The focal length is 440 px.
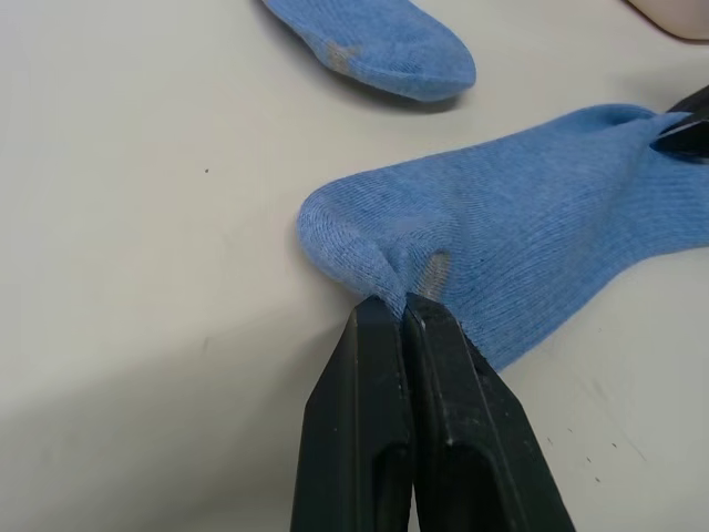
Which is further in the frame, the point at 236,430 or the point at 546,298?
the point at 546,298

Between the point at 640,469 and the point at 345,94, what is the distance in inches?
5.71

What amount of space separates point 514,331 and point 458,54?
114 millimetres

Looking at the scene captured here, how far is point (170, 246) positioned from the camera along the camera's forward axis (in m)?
0.108

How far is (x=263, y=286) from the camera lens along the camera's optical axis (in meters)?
0.108

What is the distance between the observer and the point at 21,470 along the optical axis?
0.078 metres

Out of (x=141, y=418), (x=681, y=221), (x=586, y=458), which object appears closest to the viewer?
(x=141, y=418)

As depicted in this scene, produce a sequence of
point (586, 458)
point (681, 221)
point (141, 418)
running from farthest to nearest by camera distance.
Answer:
point (681, 221)
point (586, 458)
point (141, 418)

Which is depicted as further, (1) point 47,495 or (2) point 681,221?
(2) point 681,221

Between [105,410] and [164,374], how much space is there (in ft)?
0.041

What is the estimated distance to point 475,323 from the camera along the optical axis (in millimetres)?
113

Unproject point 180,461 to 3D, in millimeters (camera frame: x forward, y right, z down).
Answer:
(85, -34, 39)

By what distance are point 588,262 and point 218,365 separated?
0.116 meters

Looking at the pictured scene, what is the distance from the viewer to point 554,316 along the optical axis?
0.124 metres

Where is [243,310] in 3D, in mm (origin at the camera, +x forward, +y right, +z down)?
(104, -26, 11)

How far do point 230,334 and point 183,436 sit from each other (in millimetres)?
23

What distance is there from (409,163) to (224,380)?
86 millimetres

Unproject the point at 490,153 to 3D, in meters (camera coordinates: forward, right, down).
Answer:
(0.158, 0.049, -0.039)

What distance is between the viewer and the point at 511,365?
11.4cm

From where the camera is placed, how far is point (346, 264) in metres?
0.101

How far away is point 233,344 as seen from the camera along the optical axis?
10.0cm

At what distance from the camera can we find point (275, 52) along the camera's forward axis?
0.531 feet

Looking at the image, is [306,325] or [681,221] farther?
[681,221]
